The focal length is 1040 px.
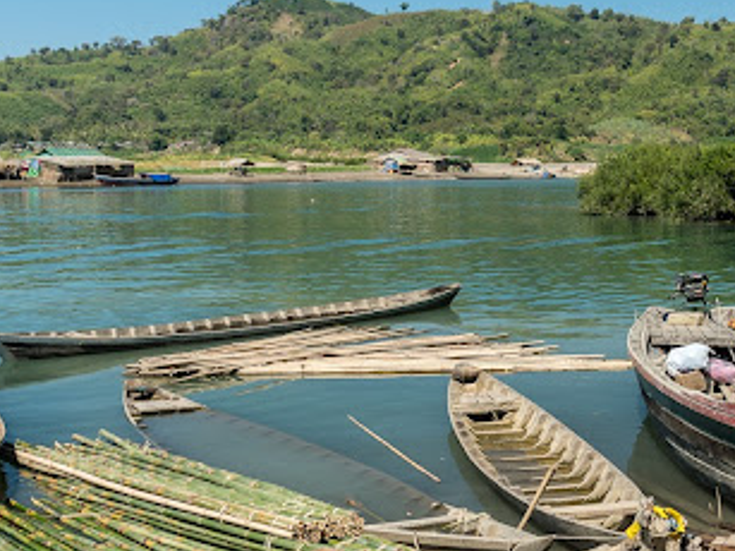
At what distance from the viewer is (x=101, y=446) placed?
15909 millimetres

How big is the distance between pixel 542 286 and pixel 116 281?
52.8 feet

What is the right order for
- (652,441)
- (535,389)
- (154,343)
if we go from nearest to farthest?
(652,441), (535,389), (154,343)

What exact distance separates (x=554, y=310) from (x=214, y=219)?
42.8 meters

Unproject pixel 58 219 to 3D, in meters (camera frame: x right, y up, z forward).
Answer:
(-21.00, 3.82, 71.47)

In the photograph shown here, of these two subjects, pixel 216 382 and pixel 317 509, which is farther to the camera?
pixel 216 382

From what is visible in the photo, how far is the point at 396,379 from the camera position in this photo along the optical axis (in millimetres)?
22679

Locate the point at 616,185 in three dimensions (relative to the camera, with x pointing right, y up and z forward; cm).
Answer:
(1638, 589, 6772)

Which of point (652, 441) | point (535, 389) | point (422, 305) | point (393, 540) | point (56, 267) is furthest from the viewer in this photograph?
point (56, 267)

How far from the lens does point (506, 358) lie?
22.8 m

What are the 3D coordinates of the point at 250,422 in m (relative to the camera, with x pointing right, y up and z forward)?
(-2.13, -2.68, 18.94)

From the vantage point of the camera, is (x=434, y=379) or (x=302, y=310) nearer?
(x=434, y=379)

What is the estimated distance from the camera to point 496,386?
1801 cm

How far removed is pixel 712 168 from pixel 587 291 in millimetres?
29309

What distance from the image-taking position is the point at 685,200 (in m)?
61.6

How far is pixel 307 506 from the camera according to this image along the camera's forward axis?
480 inches

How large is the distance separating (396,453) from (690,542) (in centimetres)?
727

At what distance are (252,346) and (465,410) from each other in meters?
8.99

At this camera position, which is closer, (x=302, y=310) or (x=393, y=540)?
(x=393, y=540)

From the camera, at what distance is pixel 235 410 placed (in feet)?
68.1

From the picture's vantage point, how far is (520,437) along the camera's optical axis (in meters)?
16.3

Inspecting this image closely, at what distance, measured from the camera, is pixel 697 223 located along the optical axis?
6000 cm

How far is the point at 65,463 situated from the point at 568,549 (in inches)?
288
